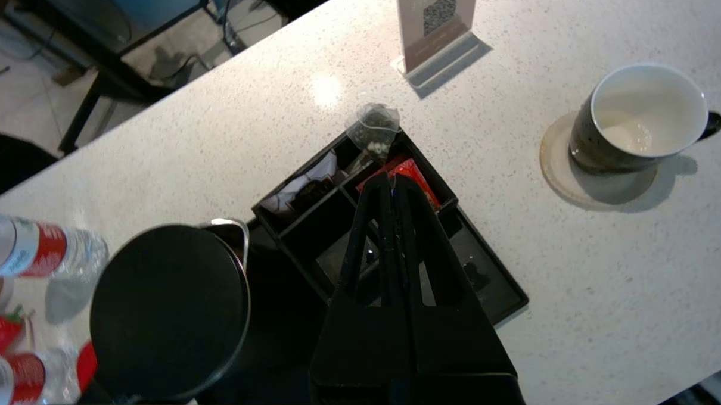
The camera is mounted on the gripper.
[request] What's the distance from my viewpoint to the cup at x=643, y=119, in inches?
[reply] 14.4 in.
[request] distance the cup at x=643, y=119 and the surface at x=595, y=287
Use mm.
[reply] 174 mm.
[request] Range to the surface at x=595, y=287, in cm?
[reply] 40.7 cm.
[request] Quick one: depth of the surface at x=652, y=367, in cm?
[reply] 38.4 cm.
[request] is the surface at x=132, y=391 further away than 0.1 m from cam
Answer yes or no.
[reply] Yes.
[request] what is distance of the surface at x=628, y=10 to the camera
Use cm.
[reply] 46.6 cm.
